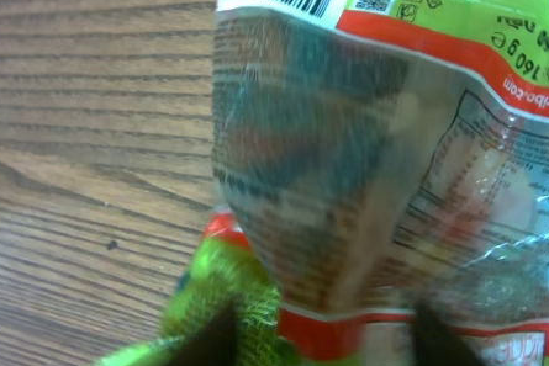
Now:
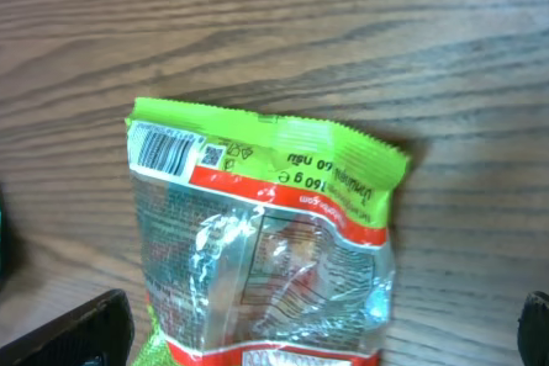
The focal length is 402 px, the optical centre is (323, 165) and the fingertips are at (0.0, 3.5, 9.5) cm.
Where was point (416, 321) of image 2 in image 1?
out of view
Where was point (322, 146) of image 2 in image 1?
[546, 11]
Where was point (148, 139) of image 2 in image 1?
out of view
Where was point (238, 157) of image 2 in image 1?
[422, 4]
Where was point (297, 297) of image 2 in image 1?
[473, 236]
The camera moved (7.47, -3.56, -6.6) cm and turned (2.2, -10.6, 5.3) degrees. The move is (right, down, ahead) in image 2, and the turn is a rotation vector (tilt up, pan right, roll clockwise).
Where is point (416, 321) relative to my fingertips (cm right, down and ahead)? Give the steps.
Match in image 1: out of view, so can't triangulate
Depth by eye: about 16.8 cm
Right of the camera = (x - centre x) * depth / focal length = (416 - 323) * 16.8 / 402 = 3.9 cm
Down from the camera = (y - centre y) * depth / focal length = (321 - 165) * 16.8 / 402 = 6.5 cm
Offset = (right, down, depth) - fingertips = (3.9, 6.5, 16.8) - (0.0, 3.5, 9.5) = (3.9, 3.0, 7.3) cm
Between the fingers? no
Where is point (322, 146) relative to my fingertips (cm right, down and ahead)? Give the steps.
Match in image 1: (546, 11)
Lens distortion: small
Corrected for the turn = (546, 11) rotated by (-2.2, 10.6, -5.3) degrees = (633, -16)
Parallax in x = 633 - 322 = 311 px
Pixels from centre = 633 - 323 = 310 px
Depth = (focal length * move right - pixels from centre * move ahead) / parallax = (402 * 7.47 - 310 * (-6.6)) / 311 = (3002.94 - (-2046)) / 311 = 5048.94 / 311 = 16.2 cm
Right of the camera = (x - centre x) * depth / focal length = (322 - 323) * 16.2 / 402 = 0.0 cm
Down from the camera = (y - centre y) * depth / focal length = (146 - 165) * 16.2 / 402 = -0.8 cm
Offset = (right, down, depth) - fingertips = (0.0, -0.8, 16.2) - (0.0, 3.5, 9.5) = (0.0, -4.3, 6.7) cm
Between the fingers? no
